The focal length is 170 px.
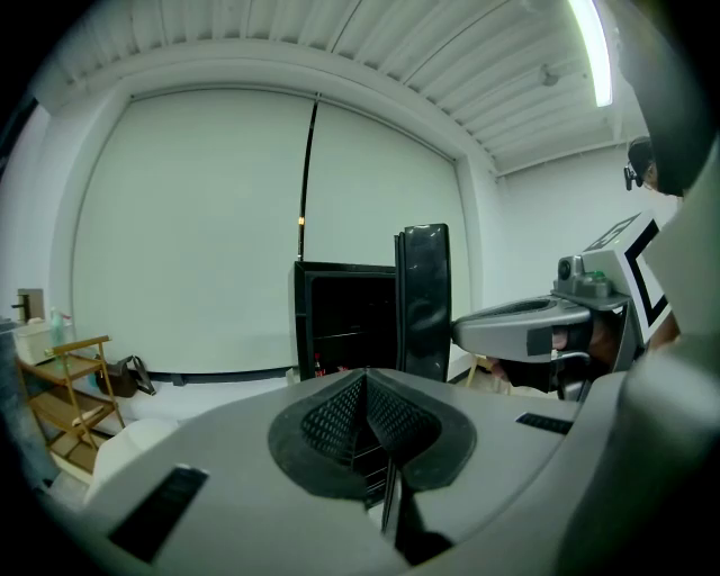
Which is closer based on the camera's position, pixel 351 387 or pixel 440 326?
pixel 351 387

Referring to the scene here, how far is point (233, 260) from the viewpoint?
799 millimetres

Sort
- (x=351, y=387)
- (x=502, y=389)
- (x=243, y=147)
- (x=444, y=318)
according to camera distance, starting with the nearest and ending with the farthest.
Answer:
1. (x=351, y=387)
2. (x=444, y=318)
3. (x=243, y=147)
4. (x=502, y=389)

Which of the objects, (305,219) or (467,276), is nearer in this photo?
(305,219)

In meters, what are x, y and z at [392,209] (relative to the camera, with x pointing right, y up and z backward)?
(0.244, 0.621, -1.276)

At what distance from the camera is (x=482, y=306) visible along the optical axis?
5.239 ft

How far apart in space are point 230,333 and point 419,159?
7.020 ft

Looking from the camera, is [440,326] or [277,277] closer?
[440,326]

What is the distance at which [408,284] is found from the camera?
0.471ft

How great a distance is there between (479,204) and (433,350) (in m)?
2.21

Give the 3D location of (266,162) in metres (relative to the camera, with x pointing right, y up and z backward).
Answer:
(-0.588, 0.773, -0.829)

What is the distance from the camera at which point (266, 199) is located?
2.811ft

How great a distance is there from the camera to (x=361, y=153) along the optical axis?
1.15m

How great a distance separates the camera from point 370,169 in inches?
46.59

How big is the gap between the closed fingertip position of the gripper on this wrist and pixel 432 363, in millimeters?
68

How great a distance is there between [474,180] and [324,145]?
5.617 ft

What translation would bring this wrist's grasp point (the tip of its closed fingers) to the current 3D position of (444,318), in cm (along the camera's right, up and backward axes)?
(6.3, 2.7, -2.5)

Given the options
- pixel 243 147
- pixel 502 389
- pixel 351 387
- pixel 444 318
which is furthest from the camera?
pixel 502 389

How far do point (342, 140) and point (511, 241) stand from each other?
2558mm

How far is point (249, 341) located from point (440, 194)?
207.9 centimetres

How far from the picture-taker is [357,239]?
1.15m

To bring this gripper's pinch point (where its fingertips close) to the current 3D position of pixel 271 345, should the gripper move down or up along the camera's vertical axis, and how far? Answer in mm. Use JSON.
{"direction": "down", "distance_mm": 291}

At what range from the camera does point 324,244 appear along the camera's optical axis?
1.05 metres

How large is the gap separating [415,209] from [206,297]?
1.65 metres

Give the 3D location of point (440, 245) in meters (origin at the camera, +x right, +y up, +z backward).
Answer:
(0.068, 0.036, -0.137)

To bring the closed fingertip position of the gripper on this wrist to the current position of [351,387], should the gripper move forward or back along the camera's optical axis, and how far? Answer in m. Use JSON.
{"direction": "back", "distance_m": 0.019}

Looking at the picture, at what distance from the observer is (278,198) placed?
0.89m
